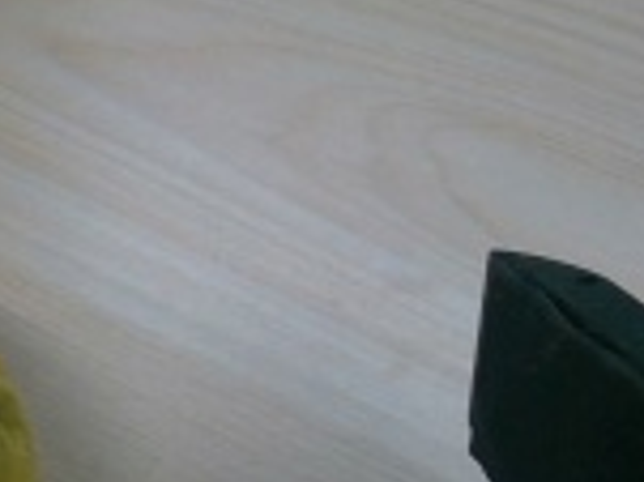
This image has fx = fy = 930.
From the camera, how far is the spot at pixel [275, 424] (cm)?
17 cm

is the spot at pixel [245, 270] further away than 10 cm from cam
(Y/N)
Y

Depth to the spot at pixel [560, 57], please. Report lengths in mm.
224 mm

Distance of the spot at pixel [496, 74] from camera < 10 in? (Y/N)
Y

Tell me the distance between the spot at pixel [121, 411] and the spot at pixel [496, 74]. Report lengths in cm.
11 cm

